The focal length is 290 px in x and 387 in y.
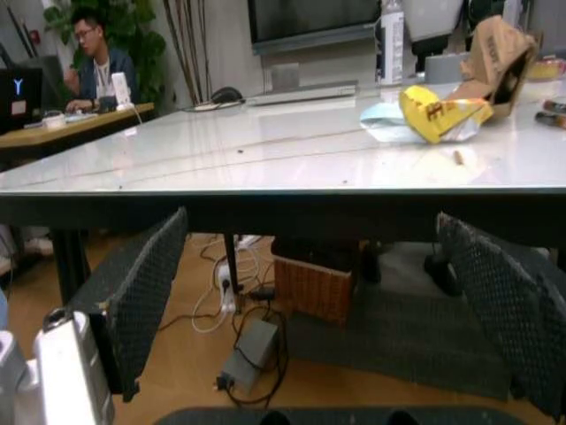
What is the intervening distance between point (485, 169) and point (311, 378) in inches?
37.72

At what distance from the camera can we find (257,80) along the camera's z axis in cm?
267.1

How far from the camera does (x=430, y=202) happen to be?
249 millimetres

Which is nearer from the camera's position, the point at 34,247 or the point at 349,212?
the point at 349,212

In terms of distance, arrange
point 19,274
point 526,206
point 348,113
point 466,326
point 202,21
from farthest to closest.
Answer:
point 202,21 → point 19,274 → point 466,326 → point 348,113 → point 526,206

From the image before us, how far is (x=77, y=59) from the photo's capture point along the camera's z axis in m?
2.423

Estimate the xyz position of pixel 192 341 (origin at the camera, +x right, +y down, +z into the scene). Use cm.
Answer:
(-40.1, 43.0, 130.5)

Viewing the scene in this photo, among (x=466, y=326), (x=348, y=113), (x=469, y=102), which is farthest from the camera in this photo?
(x=466, y=326)

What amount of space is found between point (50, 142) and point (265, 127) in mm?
1224

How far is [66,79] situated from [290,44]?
193.3 cm

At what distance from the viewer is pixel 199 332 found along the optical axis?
1.340 meters

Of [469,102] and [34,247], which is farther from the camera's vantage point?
[34,247]

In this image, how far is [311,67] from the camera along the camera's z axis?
2503mm

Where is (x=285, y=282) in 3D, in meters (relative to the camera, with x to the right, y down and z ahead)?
(0.019, 0.202, 1.145)

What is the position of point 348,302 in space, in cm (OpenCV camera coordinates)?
(25.4, 24.6, 108.1)

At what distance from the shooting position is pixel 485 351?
93.5 cm

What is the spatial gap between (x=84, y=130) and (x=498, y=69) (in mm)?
1636

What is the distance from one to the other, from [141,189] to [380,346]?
3.103ft

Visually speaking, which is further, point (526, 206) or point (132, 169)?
point (132, 169)

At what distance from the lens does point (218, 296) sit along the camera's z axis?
5.053 feet

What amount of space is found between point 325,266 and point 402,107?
778 millimetres

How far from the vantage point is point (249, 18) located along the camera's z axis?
2435 mm

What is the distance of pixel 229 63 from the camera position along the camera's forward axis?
107.25 inches
